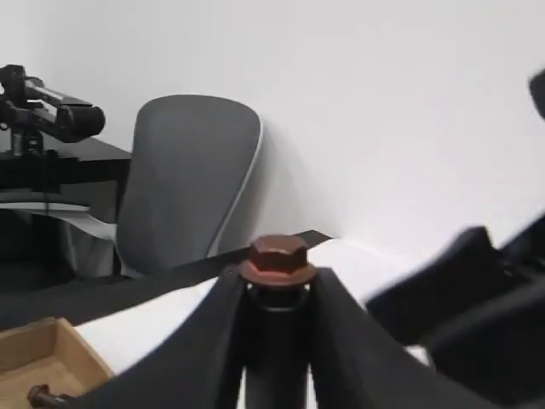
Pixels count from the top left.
Of the bolt at (276,258) and point (214,20), the one nearer the lens is the bolt at (276,258).
Of the sleeve at (274,344) and point (203,243), the one nearer the lens is the sleeve at (274,344).
Of point (43,245) and point (328,221), the one nearer the lens is point (328,221).
Of point (205,123) and point (531,65), the one nearer the lens is point (531,65).
Looking through the camera, point (427,305) is about eighteen centimetres away.
